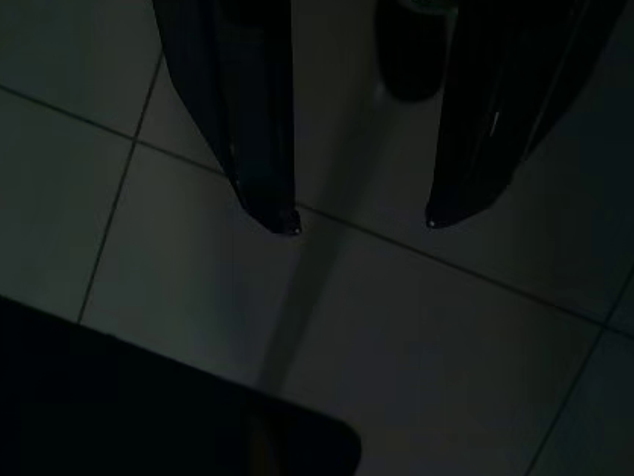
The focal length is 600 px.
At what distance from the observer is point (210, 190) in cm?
75.8

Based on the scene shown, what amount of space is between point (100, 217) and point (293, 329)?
28.6cm

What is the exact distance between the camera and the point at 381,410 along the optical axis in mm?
781

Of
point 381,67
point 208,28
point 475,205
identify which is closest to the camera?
point 208,28

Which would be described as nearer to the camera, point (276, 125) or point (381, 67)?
point (276, 125)

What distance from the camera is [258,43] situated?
0.073 meters

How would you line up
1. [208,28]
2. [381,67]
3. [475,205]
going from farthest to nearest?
[381,67], [475,205], [208,28]

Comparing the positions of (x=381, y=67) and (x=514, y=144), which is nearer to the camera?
(x=514, y=144)

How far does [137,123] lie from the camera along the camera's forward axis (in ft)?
2.497

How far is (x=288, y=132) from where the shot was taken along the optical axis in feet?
0.288

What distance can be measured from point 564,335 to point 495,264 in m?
0.135

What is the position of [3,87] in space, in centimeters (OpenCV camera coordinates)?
(-38.7, -18.6, 75.7)

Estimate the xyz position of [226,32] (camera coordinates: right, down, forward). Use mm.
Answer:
(-10, -24, 72)

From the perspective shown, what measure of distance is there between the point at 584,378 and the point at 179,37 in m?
0.816

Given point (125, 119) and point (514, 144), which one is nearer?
point (514, 144)

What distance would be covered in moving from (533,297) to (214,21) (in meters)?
0.752

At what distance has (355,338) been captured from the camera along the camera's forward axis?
0.771 m

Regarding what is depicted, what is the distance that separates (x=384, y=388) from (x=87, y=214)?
1.461ft

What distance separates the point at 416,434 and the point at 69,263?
0.510m

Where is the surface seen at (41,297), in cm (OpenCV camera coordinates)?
(-36.4, 8.0, 78.8)

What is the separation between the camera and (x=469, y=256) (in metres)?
0.750

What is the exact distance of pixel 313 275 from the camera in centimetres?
76.4

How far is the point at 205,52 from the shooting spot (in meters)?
0.075
